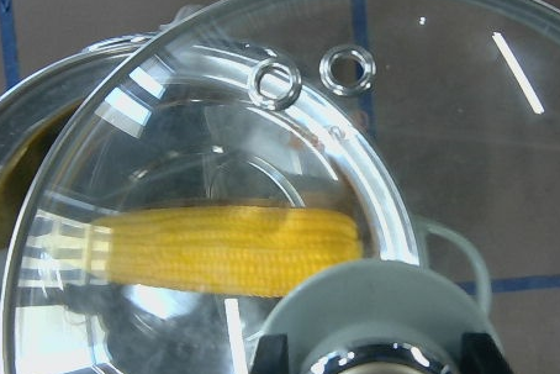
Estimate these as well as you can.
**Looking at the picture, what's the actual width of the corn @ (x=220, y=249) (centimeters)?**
3.9

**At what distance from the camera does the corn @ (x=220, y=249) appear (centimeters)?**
25.9

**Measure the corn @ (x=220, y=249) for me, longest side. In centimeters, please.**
12.4

